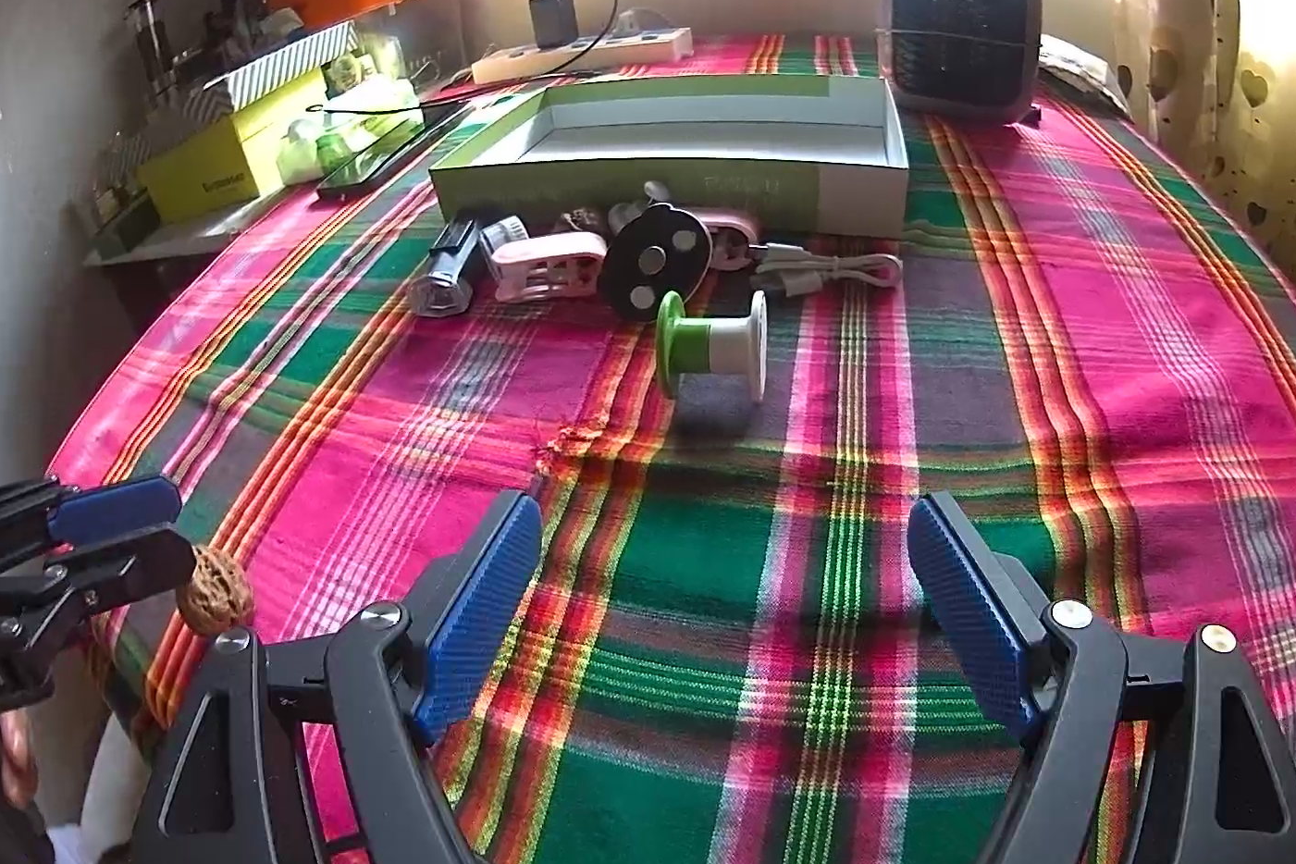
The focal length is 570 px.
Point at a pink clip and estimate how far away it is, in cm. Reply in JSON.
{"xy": [556, 265], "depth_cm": 21.9}
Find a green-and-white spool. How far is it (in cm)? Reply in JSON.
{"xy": [689, 344], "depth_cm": 16.6}
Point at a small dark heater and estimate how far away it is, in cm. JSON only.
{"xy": [962, 2], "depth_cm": 30.3}
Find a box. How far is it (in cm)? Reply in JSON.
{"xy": [771, 128], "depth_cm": 34.9}
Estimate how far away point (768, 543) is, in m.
0.140
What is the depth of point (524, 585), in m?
0.102
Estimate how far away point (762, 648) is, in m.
0.119
